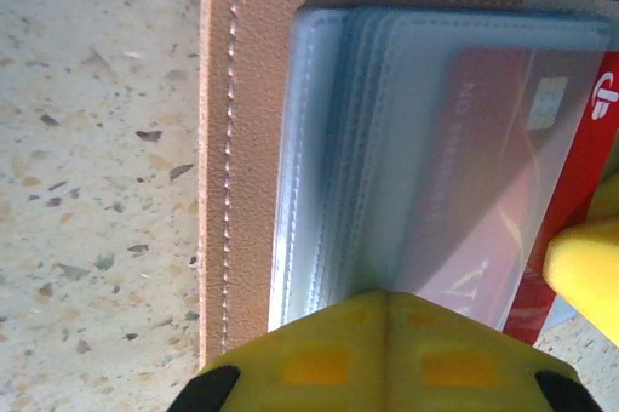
Is the gripper going to be short of the red credit card at (609, 93) even after moving 10 mm in the direction it points? Return JSON.
Answer:
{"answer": true}
In the tool frame, what is the left/right and up/down move toward the red credit card at (609, 93)? I need it in millimetres. Return JSON. Positive means right and down.
Answer:
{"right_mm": 47, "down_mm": -37}
Where's the tan-brown leather card holder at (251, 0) relative to the claw, left or right? Return JSON.
Answer:
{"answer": "left"}
What vertical offset, in the gripper frame, lies between the tan-brown leather card holder and the gripper's approach axis? I need it in millimetres. Return JSON. Count down as positive.
Answer:
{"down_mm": -61}
